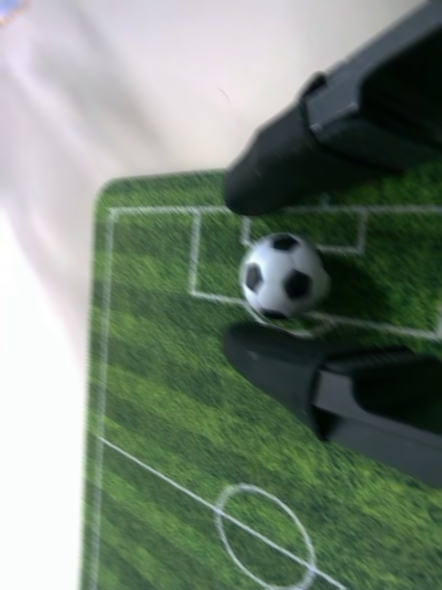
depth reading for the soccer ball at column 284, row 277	0.094 m.
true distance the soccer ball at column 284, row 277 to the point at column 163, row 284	0.060 m.
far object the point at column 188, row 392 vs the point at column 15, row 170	The point at column 15, row 170.
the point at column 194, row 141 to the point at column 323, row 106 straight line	0.074 m.
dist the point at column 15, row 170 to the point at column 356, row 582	0.250 m.
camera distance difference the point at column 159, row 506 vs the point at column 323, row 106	0.088 m.
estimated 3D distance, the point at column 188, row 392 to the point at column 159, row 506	0.056 m.
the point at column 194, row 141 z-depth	0.127 m.
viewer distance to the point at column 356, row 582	0.099 m.
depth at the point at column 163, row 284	0.139 m.
